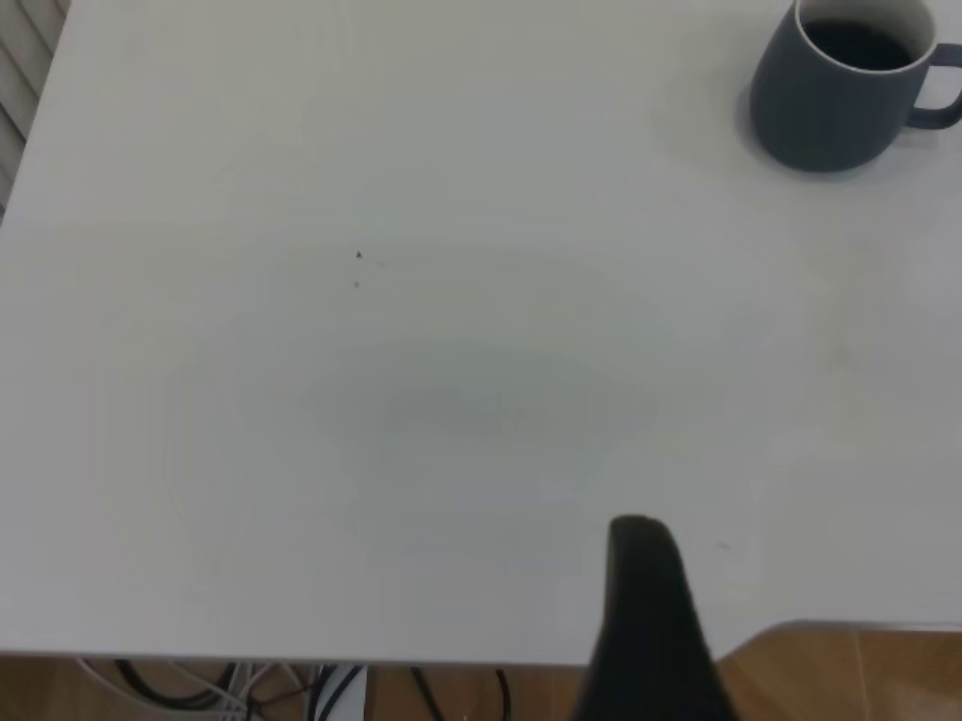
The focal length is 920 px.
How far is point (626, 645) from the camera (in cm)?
9.9
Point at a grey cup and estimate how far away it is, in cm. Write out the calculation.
Location: (844, 90)
Endpoints: (750, 86), (922, 86)
Size in the image = 922 - 750 = 172 px
Physical size ≈ 9.7 cm
Distance = focal length * physical size / size in the image = 920 * 9.7 / 172 = 51.9 cm
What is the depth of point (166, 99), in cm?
58.4
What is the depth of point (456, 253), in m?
0.533
